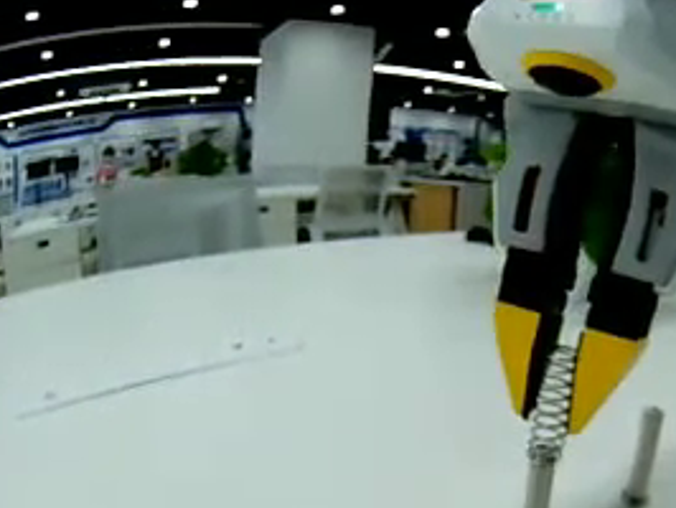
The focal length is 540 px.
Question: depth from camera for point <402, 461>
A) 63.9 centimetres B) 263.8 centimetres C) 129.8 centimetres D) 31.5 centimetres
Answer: D) 31.5 centimetres

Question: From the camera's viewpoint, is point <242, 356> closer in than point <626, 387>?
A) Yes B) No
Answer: B) No

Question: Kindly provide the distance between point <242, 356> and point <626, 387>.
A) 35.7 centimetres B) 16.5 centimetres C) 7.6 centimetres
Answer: A) 35.7 centimetres

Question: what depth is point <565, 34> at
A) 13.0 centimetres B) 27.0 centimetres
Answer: A) 13.0 centimetres

